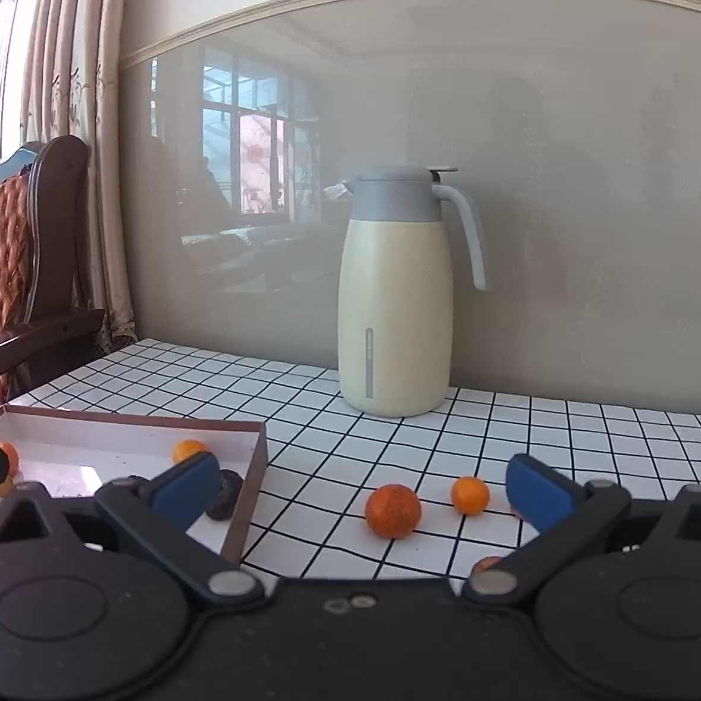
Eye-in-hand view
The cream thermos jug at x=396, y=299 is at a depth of 0.46m.
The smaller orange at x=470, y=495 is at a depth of 0.33m.
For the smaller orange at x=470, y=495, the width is 0.03m.
